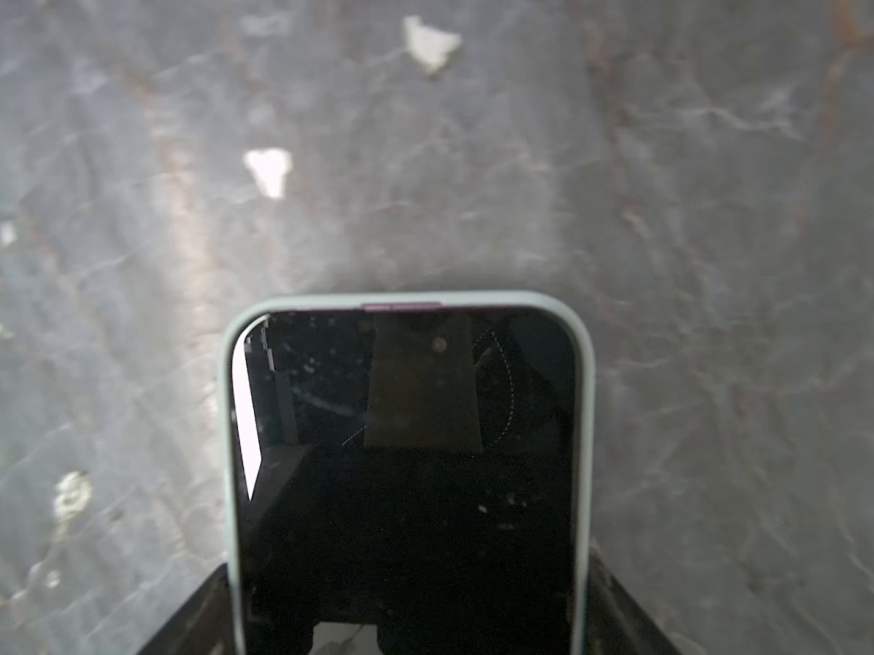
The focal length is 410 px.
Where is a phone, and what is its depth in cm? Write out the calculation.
Location: (407, 408)
Edges: (227, 512), (588, 512)
Apparent size = 588 - 227 = 361 px
Real size ~ 7.8 cm
Depth = focal length * real size / apparent size = 410 * 7.8 / 361 = 8.9 cm
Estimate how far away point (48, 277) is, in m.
0.091
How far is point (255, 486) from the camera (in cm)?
9.0
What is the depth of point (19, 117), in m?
0.087
